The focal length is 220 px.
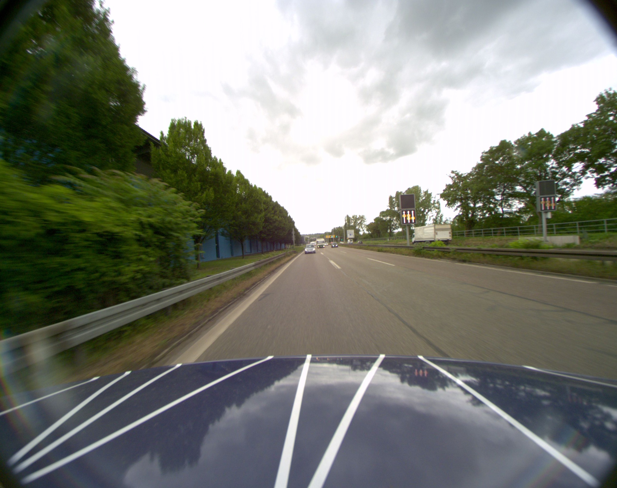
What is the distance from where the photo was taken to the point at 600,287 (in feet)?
21.5

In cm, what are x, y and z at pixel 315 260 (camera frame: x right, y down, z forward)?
(54, 143, 2177)

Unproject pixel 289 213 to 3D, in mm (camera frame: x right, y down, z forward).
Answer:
(-6576, -10746, 70536)

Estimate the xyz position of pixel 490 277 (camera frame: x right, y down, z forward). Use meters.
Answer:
(7.40, 1.29, 8.86)

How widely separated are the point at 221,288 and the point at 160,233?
2.36 metres

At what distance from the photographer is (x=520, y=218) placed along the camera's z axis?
1311 inches

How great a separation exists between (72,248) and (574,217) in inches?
1614

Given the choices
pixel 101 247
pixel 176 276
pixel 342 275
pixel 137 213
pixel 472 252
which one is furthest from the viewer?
pixel 472 252

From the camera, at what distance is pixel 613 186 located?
75.5 ft

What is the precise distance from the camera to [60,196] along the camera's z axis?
5997 mm

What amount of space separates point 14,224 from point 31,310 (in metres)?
1.03

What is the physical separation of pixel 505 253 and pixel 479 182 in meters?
26.7

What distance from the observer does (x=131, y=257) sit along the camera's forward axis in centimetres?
360

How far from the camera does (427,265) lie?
13.6 metres

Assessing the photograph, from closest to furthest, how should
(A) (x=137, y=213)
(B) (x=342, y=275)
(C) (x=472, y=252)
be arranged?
(A) (x=137, y=213) < (B) (x=342, y=275) < (C) (x=472, y=252)

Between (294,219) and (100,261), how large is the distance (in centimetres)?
6780

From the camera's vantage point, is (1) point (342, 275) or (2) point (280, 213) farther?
(2) point (280, 213)

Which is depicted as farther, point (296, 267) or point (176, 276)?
point (296, 267)

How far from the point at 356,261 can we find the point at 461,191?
32.9 meters

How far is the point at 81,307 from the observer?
319cm

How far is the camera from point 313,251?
37.3 meters

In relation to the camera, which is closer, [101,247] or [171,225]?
[101,247]

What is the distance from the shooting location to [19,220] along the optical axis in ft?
7.96
